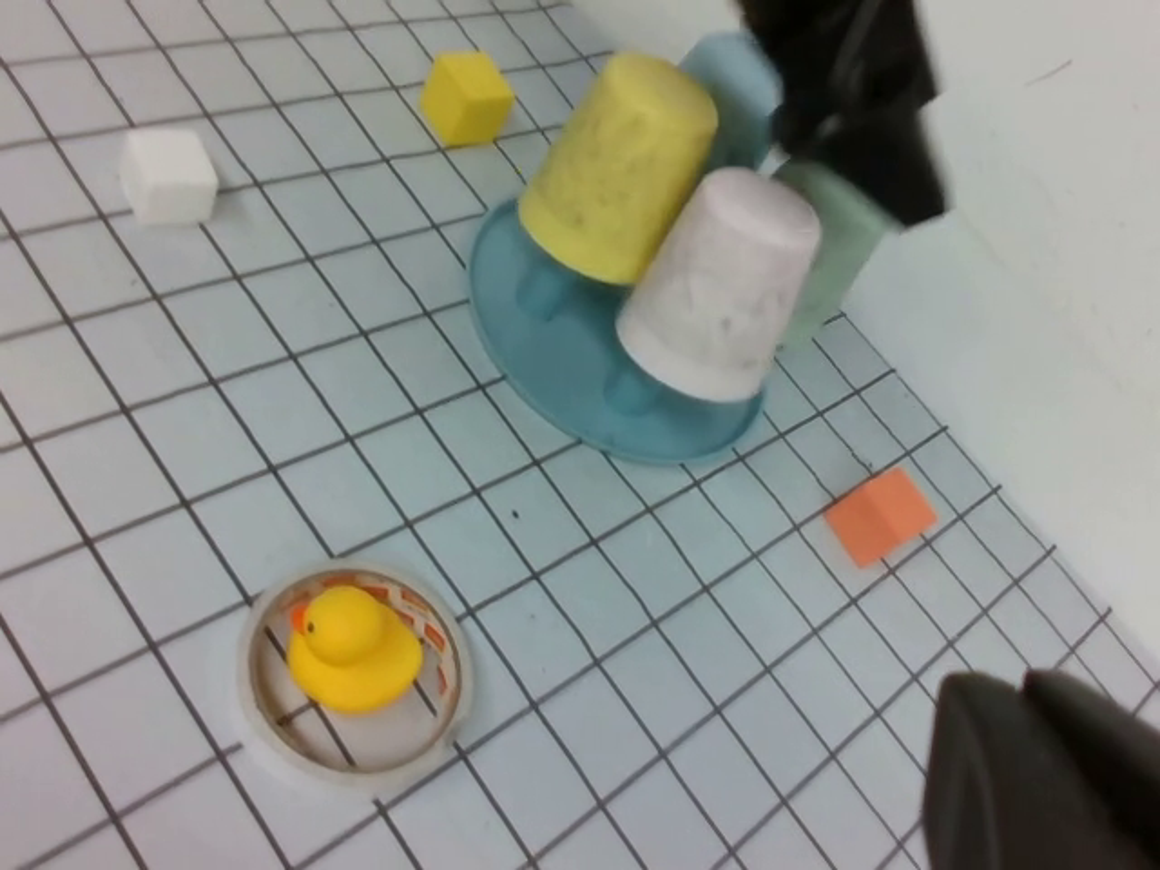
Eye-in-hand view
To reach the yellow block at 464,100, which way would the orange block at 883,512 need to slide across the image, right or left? Left
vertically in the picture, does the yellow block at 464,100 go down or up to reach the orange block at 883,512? Down
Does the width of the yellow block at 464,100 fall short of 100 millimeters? Yes
